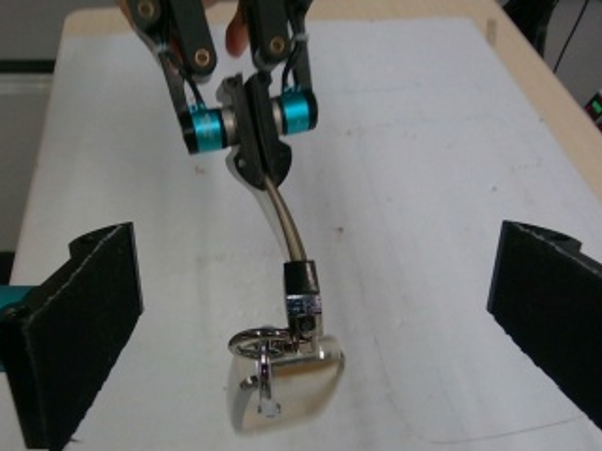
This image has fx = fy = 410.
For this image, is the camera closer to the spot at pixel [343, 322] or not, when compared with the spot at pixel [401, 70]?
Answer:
Yes
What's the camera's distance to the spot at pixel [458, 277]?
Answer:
Approximately 0.334 metres
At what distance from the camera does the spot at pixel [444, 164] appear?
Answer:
Approximately 0.399 metres
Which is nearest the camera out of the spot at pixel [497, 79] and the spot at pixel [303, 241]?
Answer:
The spot at pixel [303, 241]
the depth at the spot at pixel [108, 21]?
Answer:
Approximately 0.470 metres
